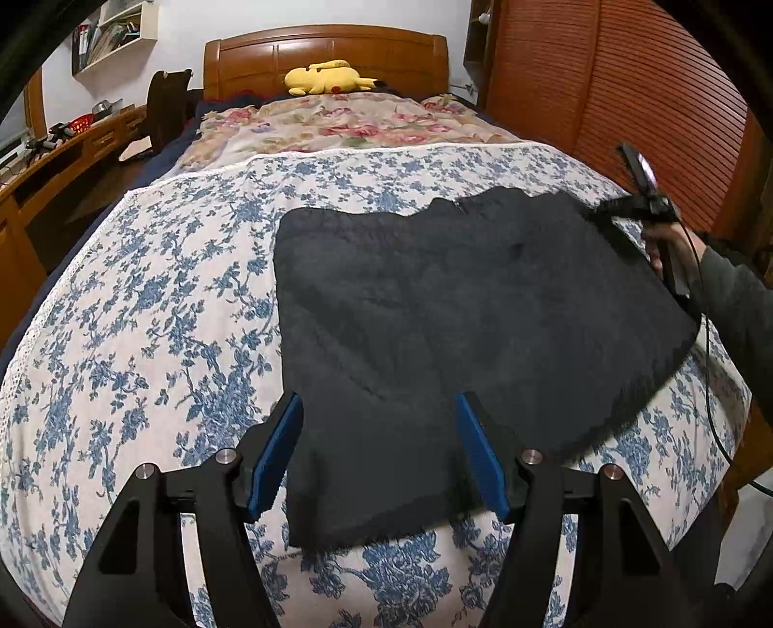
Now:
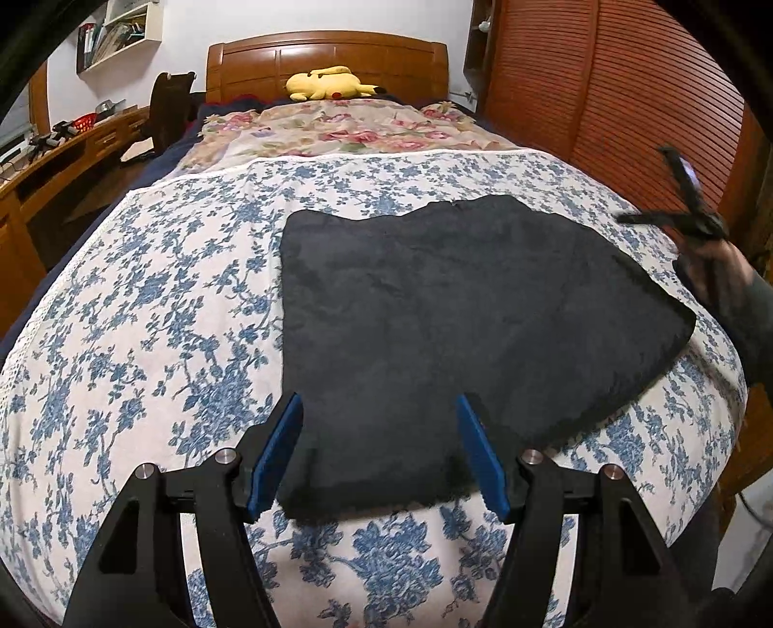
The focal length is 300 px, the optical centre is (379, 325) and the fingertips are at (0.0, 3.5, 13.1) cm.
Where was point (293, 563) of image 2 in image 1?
[303, 575]
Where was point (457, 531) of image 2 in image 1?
[466, 540]
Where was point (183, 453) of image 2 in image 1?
[188, 464]
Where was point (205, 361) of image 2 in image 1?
[207, 368]
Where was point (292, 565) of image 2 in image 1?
[301, 577]
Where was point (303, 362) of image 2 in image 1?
[306, 368]
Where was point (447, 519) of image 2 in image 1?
[456, 528]
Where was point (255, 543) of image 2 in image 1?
[265, 556]
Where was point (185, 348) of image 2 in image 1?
[187, 354]
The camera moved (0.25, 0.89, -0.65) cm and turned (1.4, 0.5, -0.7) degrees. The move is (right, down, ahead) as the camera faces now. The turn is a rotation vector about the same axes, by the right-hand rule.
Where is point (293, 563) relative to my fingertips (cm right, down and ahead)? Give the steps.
Match in image 1: (303, 575)
Lens distortion: too large to triangulate
Estimated depth ≈ 11.9 cm
Right of the camera ≈ -4.7 cm
Down from the camera ≈ 12.9 cm
From the fingertips = (right, down, depth) - fingertips = (-4.7, 12.9, 11.9) - (0.0, 3.5, 13.1) = (-4.7, 9.4, -1.2) cm
Is that point where the fingertips would close? no
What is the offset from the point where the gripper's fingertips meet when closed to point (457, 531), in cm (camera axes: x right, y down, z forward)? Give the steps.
Match in image 1: (466, 540)
Lens distortion: too large to triangulate
Estimated depth ≈ 14.1 cm
Right of the camera ≈ 4.6 cm
Down from the camera ≈ 12.2 cm
From the fingertips = (right, down, depth) - fingertips = (4.6, 12.2, 14.1) - (0.0, 3.5, 13.1) = (4.6, 8.7, 1.0) cm
Is that point where the fingertips would close? no
